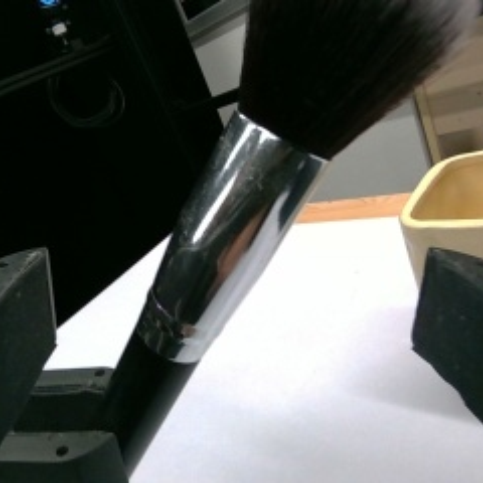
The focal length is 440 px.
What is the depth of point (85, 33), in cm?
149.6
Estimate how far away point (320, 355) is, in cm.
32.4
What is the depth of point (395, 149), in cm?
147.7
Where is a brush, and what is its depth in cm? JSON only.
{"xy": [339, 55], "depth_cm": 6.6}
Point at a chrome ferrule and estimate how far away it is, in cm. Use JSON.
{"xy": [256, 186], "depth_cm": 7.8}
